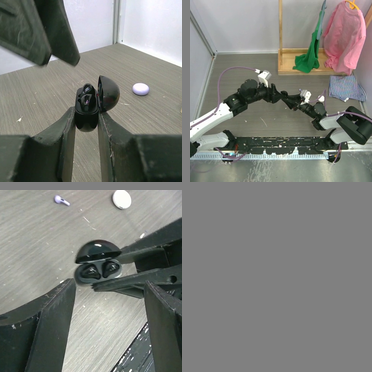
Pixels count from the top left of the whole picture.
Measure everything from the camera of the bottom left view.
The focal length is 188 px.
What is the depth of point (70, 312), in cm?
12.8
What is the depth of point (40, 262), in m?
0.350
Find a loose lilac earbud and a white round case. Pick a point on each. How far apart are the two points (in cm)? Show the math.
Loose lilac earbud: at (62, 199), depth ≈ 39.5 cm
White round case: at (122, 199), depth ≈ 46.9 cm
Offset in the image plane ≈ 13.4 cm
Depth offset = 46.9 − 39.5 = 7.4 cm
Straight-line distance = √(offset in the image plane² + depth offset²) = √(13.4² + 7.4²) = 15.3 cm
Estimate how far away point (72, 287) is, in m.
0.133
